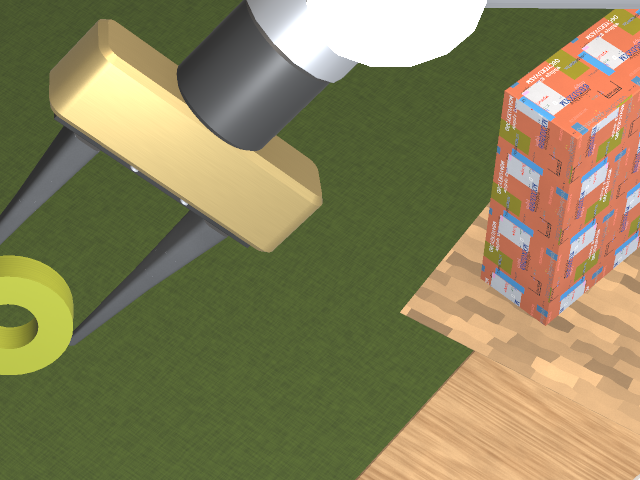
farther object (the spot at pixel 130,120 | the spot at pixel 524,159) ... the spot at pixel 524,159
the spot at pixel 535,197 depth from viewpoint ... 1.38 m
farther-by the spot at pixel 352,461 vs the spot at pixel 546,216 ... 0.80 m
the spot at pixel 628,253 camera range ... 1.50 m
